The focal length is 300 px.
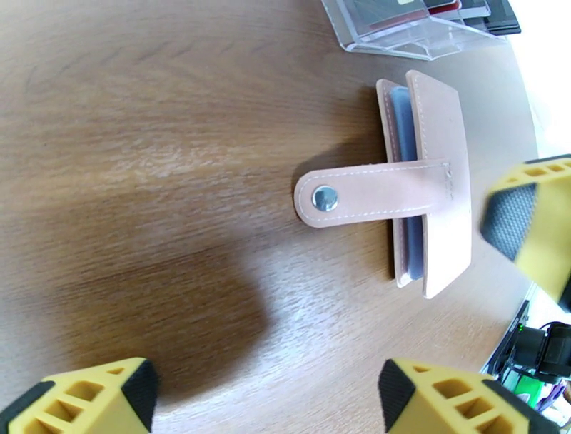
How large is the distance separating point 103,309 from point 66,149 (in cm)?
5.2

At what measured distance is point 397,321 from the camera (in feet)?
0.492

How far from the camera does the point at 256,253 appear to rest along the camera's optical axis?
0.350ft

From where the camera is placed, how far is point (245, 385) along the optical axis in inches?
4.24

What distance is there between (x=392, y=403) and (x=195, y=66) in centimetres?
13.0

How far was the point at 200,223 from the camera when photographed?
0.096 m

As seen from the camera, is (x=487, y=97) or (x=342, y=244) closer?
(x=342, y=244)

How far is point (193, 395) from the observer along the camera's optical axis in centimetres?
9.7

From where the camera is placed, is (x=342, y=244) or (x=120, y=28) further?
(x=342, y=244)

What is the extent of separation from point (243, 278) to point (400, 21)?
0.129m

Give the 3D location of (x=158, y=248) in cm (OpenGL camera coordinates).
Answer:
(-3.6, -0.8, -9.0)

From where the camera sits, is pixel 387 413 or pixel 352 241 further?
pixel 352 241

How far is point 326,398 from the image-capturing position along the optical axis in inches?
5.09

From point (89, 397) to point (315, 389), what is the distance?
0.099 m

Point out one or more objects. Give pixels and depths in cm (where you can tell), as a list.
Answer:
- clear card rack [400,39]
- table [143,143]: 8.6 cm
- card holder [442,164]

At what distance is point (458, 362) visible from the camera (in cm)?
20.6

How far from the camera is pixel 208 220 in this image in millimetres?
98

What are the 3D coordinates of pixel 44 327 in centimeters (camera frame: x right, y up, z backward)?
(-7.5, -3.4, -7.1)
